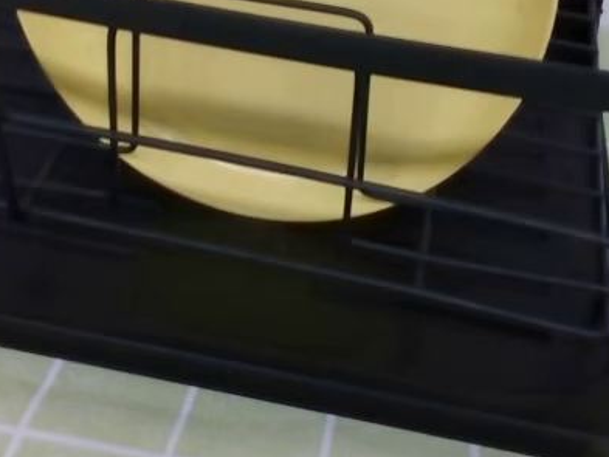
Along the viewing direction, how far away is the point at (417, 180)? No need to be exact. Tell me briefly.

The point at (417, 180) has a depth from the camera of 37 centimetres.

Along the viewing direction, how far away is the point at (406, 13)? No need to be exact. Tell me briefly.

The point at (406, 13) has a depth from the camera of 35 centimetres.

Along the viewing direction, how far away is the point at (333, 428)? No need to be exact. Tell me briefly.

The point at (333, 428) has a depth from the camera of 33 centimetres.

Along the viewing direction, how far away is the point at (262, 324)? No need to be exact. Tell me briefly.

The point at (262, 324) has a depth from the camera of 34 centimetres.

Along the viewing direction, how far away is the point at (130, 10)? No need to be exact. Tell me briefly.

The point at (130, 10) has a depth from the camera of 28 centimetres.

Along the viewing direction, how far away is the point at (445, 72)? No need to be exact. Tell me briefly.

The point at (445, 72) has a depth from the camera of 27 centimetres.

